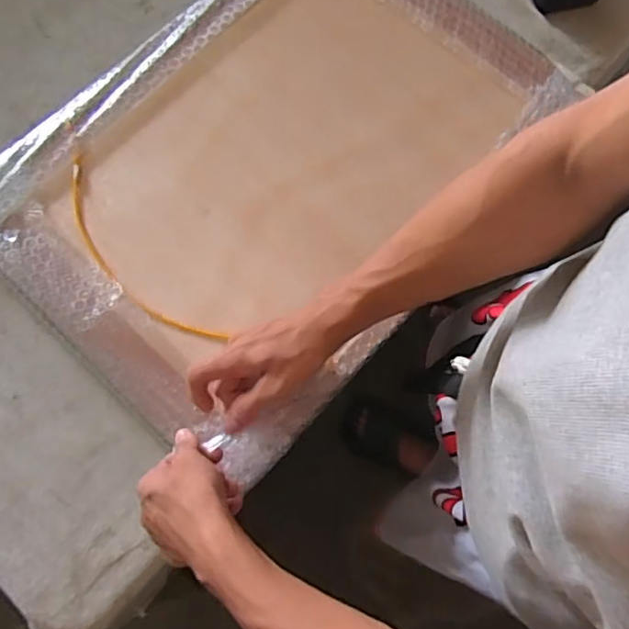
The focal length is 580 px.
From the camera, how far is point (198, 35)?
0.634m

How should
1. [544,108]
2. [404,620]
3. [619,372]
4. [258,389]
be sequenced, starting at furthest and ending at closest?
[404,620] → [544,108] → [258,389] → [619,372]

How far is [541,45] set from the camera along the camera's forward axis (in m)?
0.642

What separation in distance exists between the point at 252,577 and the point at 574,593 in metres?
0.194

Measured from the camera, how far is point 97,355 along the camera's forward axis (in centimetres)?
55.2

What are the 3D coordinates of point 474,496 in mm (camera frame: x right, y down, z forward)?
(120, 136, 436)

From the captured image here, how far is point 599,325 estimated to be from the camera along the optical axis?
267 millimetres

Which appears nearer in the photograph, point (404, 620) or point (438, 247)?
point (438, 247)

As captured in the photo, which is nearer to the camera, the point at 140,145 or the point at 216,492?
the point at 216,492

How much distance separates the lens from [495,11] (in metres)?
0.646

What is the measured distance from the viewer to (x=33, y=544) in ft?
1.743

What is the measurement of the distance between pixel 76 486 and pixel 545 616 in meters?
0.396

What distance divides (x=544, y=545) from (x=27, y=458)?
44.4 centimetres

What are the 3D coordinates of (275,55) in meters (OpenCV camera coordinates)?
(-0.042, -0.286, 0.625)

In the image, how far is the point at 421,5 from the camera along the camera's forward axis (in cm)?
64.8

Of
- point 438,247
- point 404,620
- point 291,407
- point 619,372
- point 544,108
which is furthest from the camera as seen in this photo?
point 404,620

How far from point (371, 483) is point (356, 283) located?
85.4cm

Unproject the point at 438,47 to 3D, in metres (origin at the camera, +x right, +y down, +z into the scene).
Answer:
(0.141, -0.303, 0.631)

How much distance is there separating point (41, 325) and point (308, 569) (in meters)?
0.779

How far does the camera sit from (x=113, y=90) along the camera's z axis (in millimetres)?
616

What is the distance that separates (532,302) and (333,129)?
0.301 m

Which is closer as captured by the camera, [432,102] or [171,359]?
[171,359]

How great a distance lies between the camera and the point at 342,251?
57.9 centimetres
